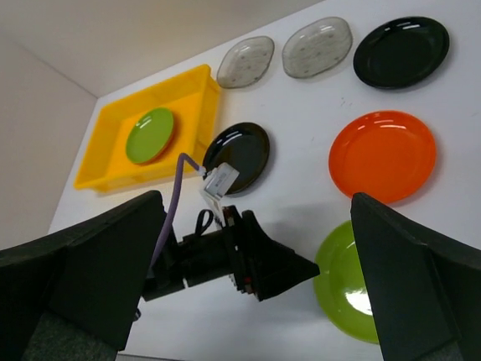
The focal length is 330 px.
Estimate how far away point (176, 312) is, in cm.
54.3
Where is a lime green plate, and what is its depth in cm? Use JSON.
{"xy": [339, 285], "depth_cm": 43.2}
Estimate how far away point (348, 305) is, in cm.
41.4
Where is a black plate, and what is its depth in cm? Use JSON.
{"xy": [405, 49], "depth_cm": 54.9}
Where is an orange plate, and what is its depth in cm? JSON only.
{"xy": [382, 155], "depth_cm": 48.5}
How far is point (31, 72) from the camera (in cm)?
90.2
